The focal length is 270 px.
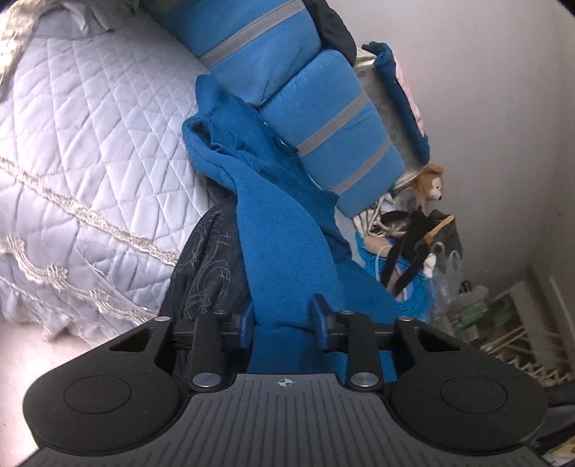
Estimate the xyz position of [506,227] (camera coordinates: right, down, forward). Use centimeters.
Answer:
(213.1, -11.4, 189.9)

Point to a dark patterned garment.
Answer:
(205, 266)

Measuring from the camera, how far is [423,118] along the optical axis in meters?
1.093

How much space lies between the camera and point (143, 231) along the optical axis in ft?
0.693

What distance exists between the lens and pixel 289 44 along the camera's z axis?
534 mm

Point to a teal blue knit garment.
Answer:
[273, 223]

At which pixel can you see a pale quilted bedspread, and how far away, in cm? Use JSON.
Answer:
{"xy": [90, 144], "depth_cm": 18.0}

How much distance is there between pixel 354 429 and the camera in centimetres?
4.3

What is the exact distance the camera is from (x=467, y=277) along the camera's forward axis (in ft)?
8.414

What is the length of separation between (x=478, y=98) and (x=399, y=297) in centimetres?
113.8

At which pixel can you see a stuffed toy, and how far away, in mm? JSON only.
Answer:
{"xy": [429, 181], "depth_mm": 1212}

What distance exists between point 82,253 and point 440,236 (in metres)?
1.515

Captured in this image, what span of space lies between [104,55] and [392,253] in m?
1.014

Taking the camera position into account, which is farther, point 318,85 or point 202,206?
point 318,85

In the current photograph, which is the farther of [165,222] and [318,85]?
[318,85]

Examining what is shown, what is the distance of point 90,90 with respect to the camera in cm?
18.8

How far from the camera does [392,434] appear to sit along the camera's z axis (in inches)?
1.57

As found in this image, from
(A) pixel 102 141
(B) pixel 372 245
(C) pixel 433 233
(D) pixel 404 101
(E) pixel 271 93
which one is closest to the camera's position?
(A) pixel 102 141

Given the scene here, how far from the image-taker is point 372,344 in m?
0.076

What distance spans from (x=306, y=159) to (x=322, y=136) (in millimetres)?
87

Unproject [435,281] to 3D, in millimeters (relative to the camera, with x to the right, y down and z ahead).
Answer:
(752, 215, 1175)
